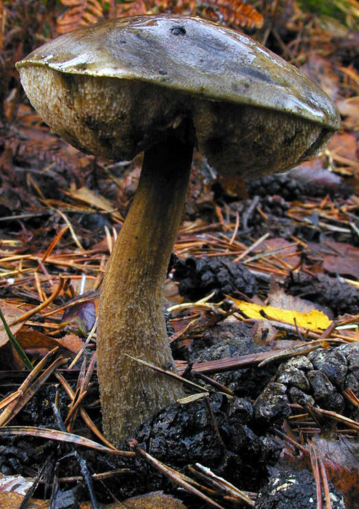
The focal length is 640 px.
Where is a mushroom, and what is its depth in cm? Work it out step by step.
Position in the image: (167, 121)
Edge pixels: (116, 443), (191, 18)
Size in the image = √((191 - 116)² + (443 - 18)²) = 432 px
Physical size ≈ 13.0 cm
Distance = focal length × physical size / size in the image = 640 × 13.0 / 432 = 19.3 cm
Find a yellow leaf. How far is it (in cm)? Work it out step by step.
Position in the image: (285, 315)
Edge pixels: (229, 298), (330, 323)
Size in the image = √((330 - 229)² + (323 - 298)²) = 104 px
Physical size ≈ 4.9 cm
Distance = focal length × physical size / size in the image = 640 × 4.9 / 104 = 30.2 cm
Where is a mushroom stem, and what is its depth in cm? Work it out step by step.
Position in the image: (141, 295)
Edge pixels: (119, 443), (177, 130)
Size in the image = √((177 - 119)² + (443 - 130)²) = 318 px
Physical size ≈ 11.3 cm
Distance = focal length × physical size / size in the image = 640 × 11.3 / 318 = 22.7 cm
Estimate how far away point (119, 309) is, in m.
0.226
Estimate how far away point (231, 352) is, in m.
0.256
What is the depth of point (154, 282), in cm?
22.8
